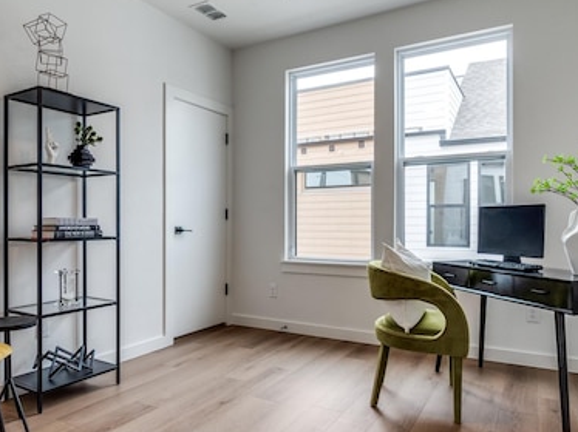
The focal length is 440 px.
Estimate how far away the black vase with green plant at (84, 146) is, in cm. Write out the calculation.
Endpoints: (90, 124), (81, 167)
Actual size ≈ 28.5 cm
Apparent size = √((90 − 81)² + (167 − 124)²) = 44 px
Distance = focal length × actual size / apparent size = 440 × 28.5 / 44 = 285.0 cm
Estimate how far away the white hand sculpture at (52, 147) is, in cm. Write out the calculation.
Endpoints: (50, 128), (50, 163)
Actual size ≈ 21.4 cm
Apparent size = 163 − 128 = 35 px
Distance = focal length × actual size / apparent size = 440 × 21.4 / 35 = 269.0 cm
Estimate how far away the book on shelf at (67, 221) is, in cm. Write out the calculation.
Endpoints: (42, 221), (98, 221)
Actual size ≈ 34.0 cm
Apparent size = 98 − 42 = 56 px
Distance = focal length × actual size / apparent size = 440 × 34.0 / 56 = 267.1 cm
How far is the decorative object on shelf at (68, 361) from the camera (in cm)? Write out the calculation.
Endpoints: (43, 361), (95, 350)
Actual size ≈ 34.1 cm
Apparent size = √((95 − 43)² + (361 − 350)²) = 53 px
Distance = focal length × actual size / apparent size = 440 × 34.1 / 53 = 283.1 cm
